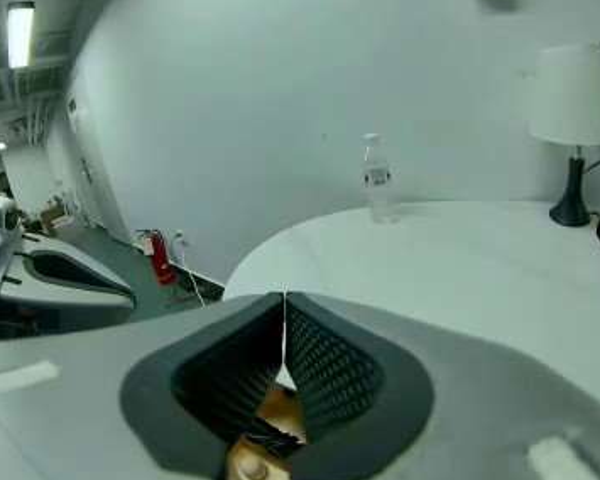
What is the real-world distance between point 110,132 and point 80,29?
118.0 cm

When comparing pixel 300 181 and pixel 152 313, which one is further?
pixel 152 313

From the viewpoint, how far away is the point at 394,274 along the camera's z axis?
0.480 metres

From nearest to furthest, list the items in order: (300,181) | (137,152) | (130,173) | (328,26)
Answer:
1. (328,26)
2. (300,181)
3. (137,152)
4. (130,173)

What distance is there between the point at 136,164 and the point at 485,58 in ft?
6.813

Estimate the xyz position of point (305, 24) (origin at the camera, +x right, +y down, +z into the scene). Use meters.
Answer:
(0.022, -0.634, 0.588)

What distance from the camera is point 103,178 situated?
224.0cm

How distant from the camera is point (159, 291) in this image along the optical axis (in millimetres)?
1909

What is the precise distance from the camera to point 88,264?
7.49 inches

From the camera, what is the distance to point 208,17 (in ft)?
2.405

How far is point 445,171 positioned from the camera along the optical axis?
0.623 m

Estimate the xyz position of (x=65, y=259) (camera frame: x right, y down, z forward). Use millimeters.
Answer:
(-197, 29, 176)

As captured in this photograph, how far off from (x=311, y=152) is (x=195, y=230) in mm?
1022

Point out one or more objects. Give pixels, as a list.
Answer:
- round knob (252, 475)

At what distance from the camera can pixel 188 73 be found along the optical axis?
94.2cm

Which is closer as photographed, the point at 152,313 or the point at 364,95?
the point at 364,95

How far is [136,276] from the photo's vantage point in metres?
2.167

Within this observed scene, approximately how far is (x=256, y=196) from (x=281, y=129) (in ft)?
1.109
